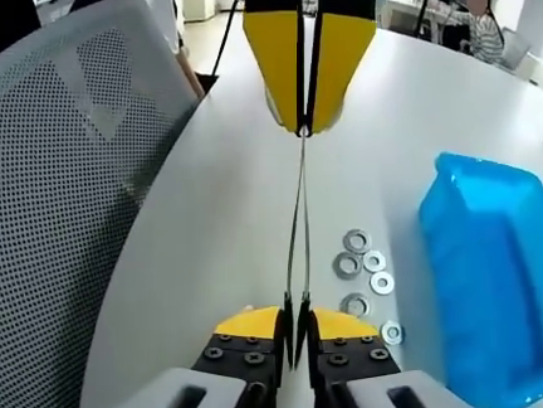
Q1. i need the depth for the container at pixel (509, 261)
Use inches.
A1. 5.9 inches

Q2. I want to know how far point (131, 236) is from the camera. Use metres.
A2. 0.172 metres

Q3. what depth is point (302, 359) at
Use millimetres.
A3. 126 millimetres

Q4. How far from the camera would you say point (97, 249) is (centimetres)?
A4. 17.6 centimetres

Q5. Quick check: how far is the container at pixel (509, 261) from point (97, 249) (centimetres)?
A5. 33.2 centimetres

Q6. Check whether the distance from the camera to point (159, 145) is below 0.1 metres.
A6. nope

